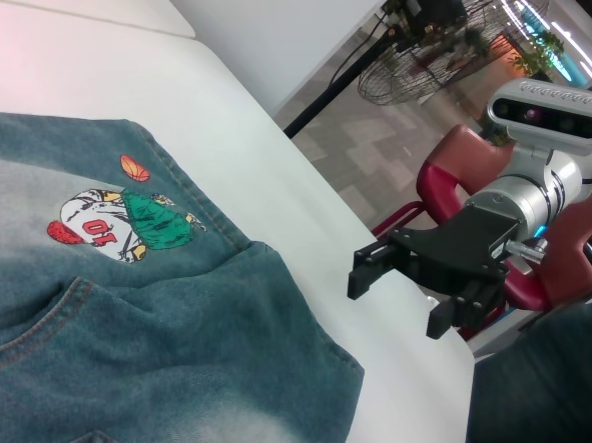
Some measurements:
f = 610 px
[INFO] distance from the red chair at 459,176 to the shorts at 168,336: 128.0 cm
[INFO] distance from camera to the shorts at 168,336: 33.9 cm
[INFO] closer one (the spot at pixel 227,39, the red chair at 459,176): The spot at pixel 227,39
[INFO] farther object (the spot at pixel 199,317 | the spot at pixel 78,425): The spot at pixel 199,317
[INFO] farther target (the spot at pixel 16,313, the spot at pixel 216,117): The spot at pixel 216,117
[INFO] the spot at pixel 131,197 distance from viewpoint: 41.4 cm
